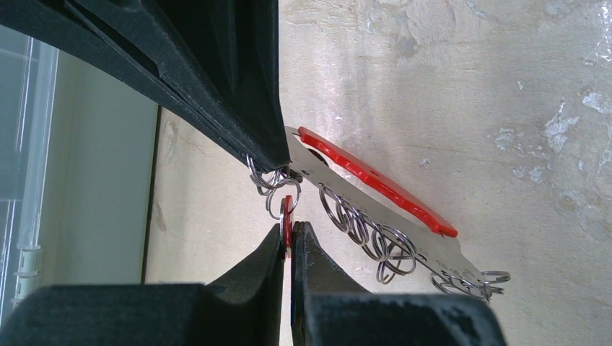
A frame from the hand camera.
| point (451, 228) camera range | 0.177 m |
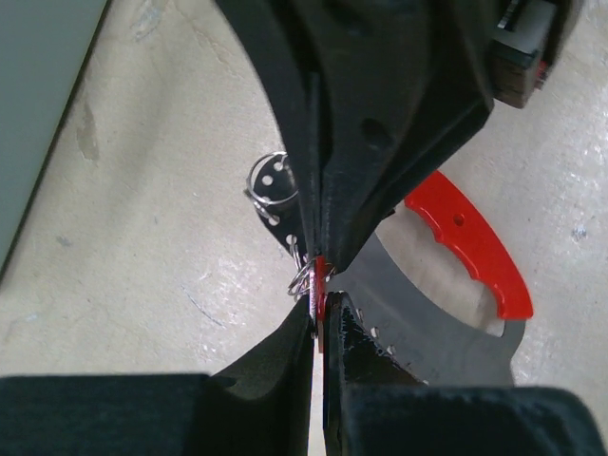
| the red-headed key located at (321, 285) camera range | 0.127 m |
